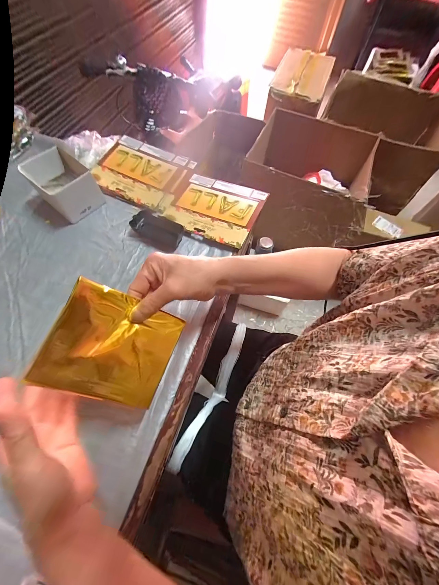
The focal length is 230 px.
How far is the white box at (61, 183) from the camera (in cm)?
49.8
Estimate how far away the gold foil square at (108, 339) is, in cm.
27.2
